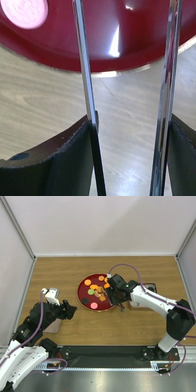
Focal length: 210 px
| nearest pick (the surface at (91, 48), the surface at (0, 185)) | The surface at (0, 185) |
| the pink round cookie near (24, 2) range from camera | 8.9 in |
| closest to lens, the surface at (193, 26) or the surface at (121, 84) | The surface at (193, 26) |
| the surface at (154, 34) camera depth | 8.4 in |
